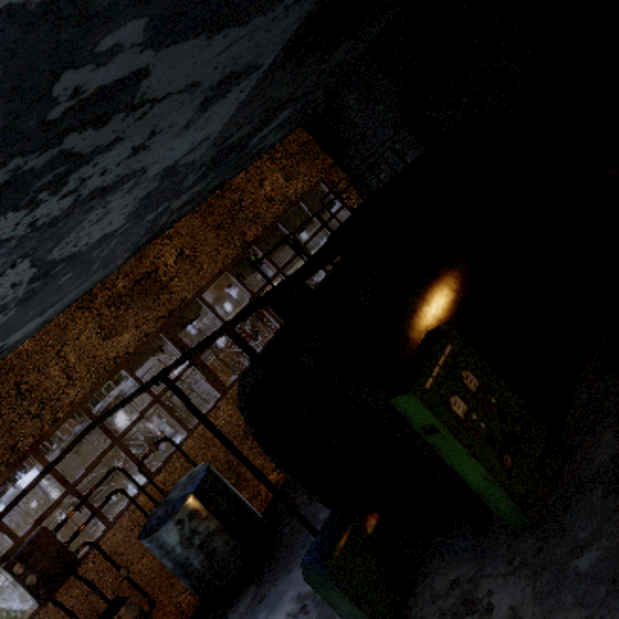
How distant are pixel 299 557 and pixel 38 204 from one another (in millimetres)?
8888

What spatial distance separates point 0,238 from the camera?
6.39 m

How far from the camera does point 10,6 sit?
3073 mm

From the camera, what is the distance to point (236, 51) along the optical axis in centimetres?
691

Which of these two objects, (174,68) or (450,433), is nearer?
(174,68)

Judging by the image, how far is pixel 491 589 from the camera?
7.88 meters

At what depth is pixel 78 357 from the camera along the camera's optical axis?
1472 cm

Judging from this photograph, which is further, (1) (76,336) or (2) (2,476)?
(1) (76,336)

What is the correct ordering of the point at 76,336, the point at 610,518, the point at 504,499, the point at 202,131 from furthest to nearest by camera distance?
the point at 76,336
the point at 202,131
the point at 504,499
the point at 610,518

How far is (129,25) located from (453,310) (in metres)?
6.58

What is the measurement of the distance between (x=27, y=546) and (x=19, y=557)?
0.21 meters

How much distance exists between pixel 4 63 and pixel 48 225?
4.03 metres

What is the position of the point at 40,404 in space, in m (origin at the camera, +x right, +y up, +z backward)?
(-5.89, -1.96, -14.03)

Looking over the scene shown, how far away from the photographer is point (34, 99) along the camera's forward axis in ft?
13.8

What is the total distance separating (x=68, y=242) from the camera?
8.92m

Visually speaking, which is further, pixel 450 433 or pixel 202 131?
pixel 202 131

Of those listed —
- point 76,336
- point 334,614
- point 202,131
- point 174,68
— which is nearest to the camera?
point 174,68

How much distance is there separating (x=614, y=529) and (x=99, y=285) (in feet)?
41.0

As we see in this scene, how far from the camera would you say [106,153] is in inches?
259

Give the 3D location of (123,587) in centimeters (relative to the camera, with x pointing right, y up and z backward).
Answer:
(-387, -569, -1386)

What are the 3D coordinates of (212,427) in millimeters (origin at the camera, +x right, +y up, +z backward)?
(-1552, -1811, -10224)

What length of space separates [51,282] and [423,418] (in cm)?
670

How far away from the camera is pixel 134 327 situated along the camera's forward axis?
15.6 meters
